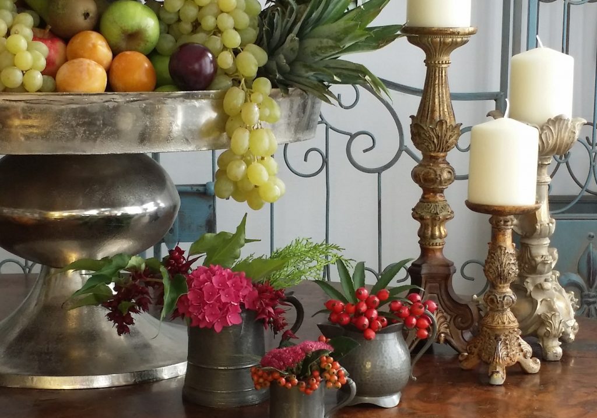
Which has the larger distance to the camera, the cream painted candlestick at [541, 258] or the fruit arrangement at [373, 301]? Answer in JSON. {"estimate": "cream painted candlestick"}
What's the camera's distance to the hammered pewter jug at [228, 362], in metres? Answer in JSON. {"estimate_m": 1.25}
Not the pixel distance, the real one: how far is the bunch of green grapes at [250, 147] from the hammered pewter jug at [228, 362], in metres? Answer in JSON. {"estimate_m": 0.23}
